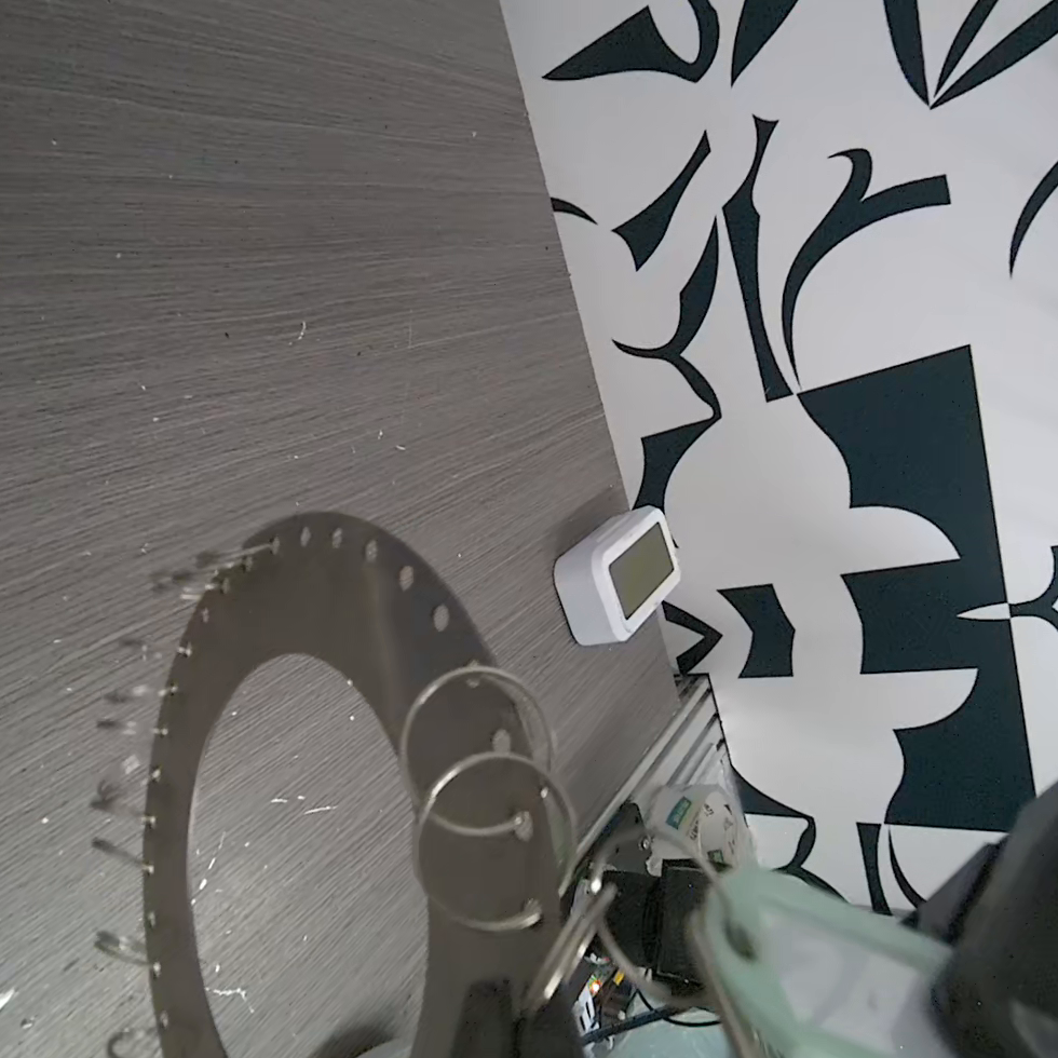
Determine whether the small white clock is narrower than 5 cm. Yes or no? No.
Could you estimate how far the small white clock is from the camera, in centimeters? 59.2 cm.
